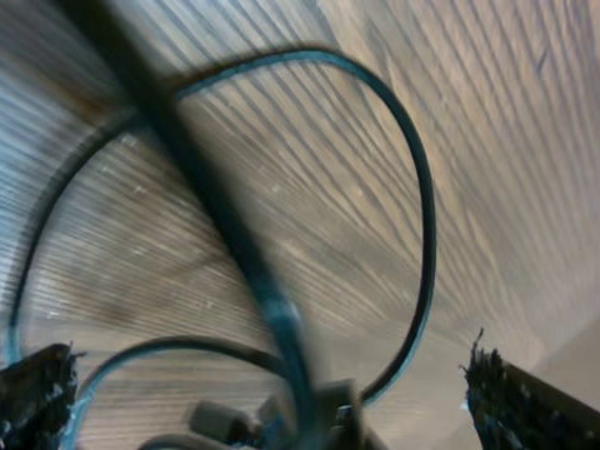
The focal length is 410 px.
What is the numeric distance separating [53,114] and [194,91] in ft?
0.14

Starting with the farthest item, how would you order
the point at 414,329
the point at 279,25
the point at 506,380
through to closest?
the point at 414,329
the point at 279,25
the point at 506,380

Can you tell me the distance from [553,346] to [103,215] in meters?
0.81

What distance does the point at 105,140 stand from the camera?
12.3 cm

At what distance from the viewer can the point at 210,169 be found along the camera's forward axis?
14.9cm

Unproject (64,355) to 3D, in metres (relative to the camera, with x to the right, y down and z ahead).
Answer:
(-0.053, 0.029, 0.087)

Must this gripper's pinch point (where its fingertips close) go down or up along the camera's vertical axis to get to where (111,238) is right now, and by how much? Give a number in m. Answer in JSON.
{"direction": "up", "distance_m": 0.029}

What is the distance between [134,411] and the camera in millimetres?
225

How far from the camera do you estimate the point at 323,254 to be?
0.715 feet

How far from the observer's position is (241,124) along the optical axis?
0.14 meters

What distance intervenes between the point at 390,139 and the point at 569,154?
0.17 metres

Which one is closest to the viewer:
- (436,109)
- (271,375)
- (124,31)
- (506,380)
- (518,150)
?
(506,380)

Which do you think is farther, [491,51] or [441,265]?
[441,265]

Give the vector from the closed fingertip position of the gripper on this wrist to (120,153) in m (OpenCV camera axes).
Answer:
(-0.052, -0.057, 0.033)

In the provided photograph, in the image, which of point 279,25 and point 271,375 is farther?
point 271,375

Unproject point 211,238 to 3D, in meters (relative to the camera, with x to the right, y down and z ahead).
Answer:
(-0.038, 0.006, 0.171)

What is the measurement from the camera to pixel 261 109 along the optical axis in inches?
5.68

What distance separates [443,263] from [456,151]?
0.10 meters

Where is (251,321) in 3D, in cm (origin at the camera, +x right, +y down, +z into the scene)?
(-2.7, 5.4, 22.6)

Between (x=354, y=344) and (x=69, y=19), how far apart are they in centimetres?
27.4

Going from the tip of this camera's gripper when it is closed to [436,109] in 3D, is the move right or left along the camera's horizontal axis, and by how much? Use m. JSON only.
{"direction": "right", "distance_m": 0.069}

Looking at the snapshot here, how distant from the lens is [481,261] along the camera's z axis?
332 millimetres

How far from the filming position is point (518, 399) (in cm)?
7.9

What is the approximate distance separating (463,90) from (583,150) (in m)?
0.16

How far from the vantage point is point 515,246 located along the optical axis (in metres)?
0.35

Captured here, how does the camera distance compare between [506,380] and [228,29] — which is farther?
[228,29]

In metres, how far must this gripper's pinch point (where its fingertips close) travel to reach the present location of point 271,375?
0.20
